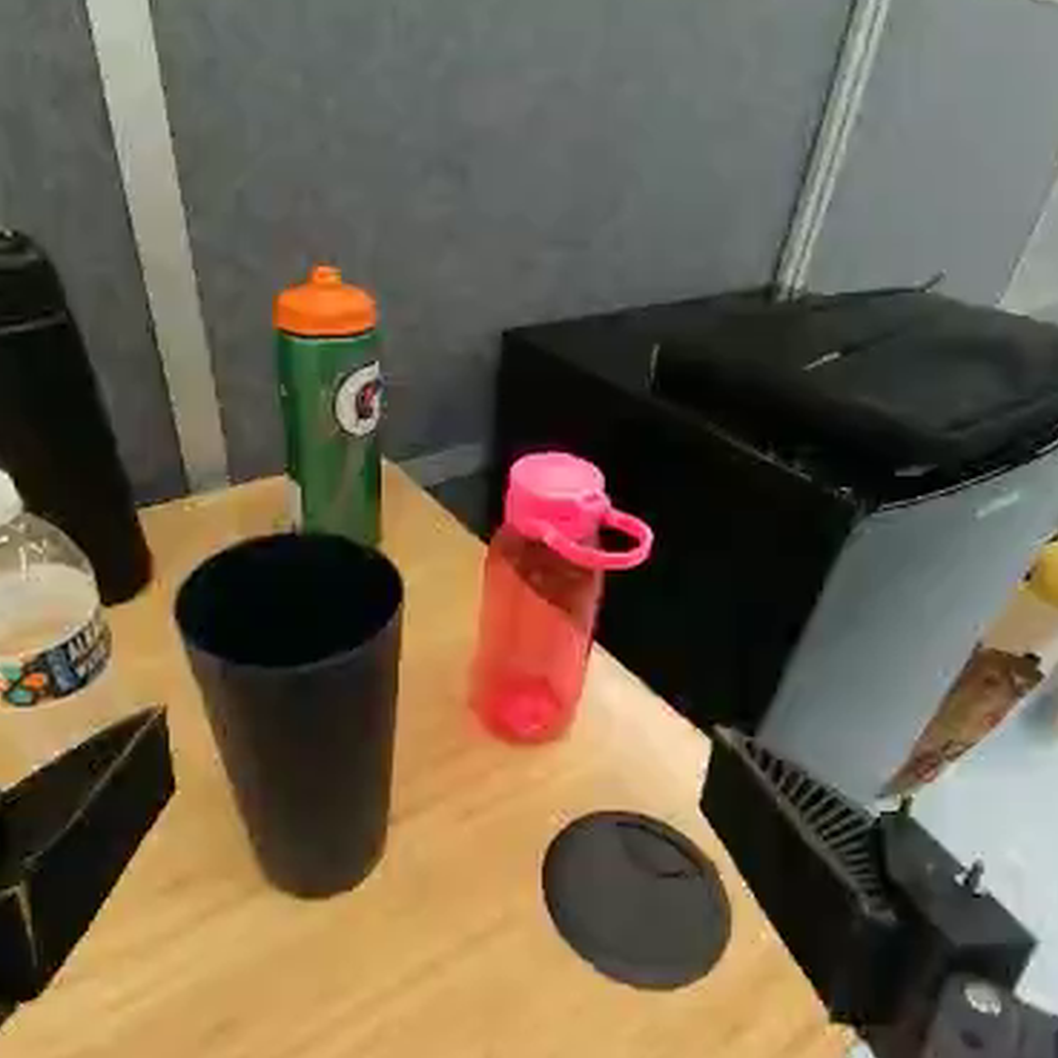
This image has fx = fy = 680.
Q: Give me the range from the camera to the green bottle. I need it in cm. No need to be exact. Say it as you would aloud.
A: fifty-one centimetres
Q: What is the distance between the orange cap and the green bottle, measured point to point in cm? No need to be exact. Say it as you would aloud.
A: twelve centimetres
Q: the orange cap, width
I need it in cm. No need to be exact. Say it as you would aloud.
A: seven centimetres
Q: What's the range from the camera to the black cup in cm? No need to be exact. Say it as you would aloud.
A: twenty-seven centimetres
